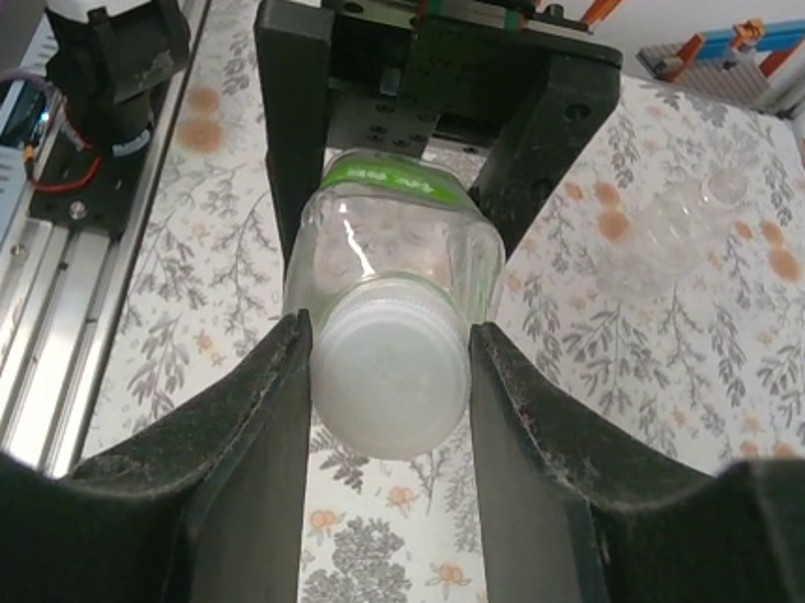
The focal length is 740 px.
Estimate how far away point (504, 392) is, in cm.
10.3
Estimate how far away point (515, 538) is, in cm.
8.9
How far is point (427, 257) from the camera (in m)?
0.175
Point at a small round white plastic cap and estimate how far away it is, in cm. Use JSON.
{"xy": [392, 352], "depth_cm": 14.4}
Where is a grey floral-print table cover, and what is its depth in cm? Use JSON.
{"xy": [746, 362], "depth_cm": 69.3}
